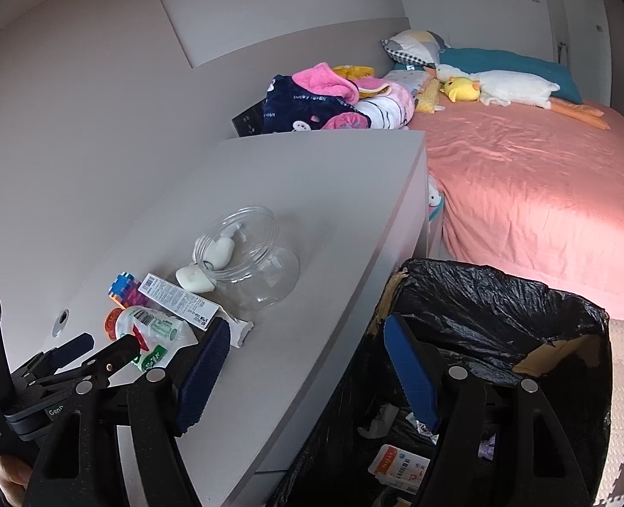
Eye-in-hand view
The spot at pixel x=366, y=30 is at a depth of 43.9 in.
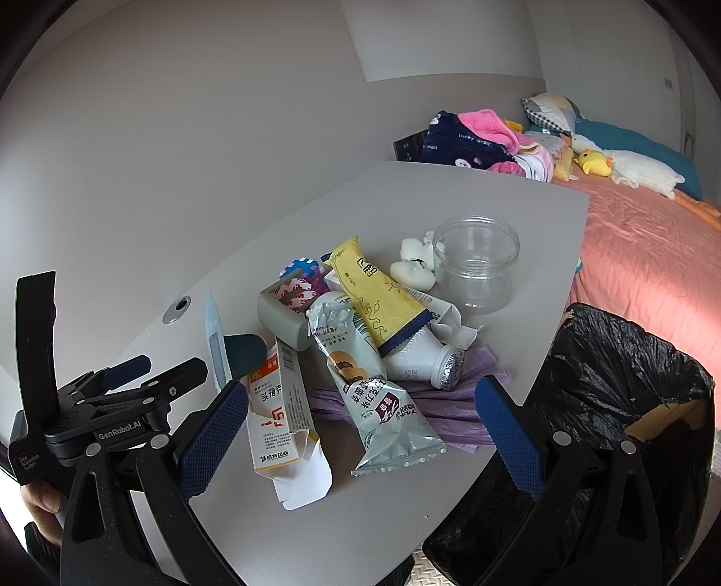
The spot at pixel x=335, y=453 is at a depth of 7.2 in.
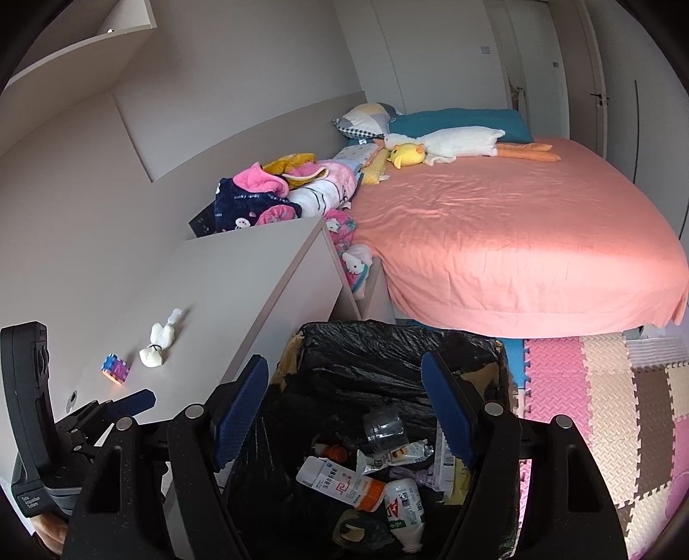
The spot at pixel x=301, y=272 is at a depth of 17.3 in.
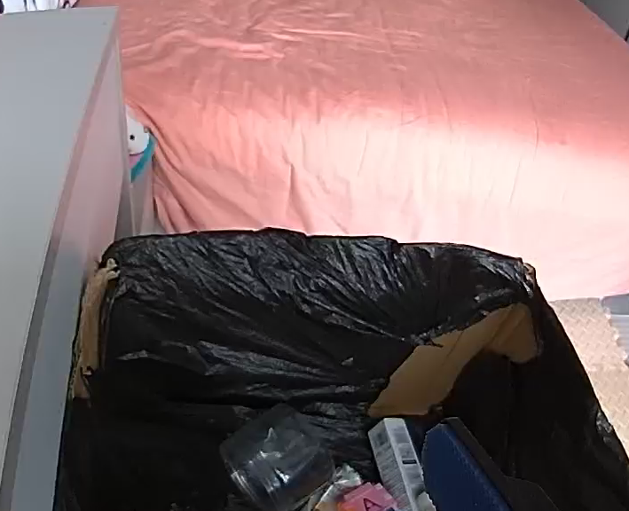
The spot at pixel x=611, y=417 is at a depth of 42.9 in.
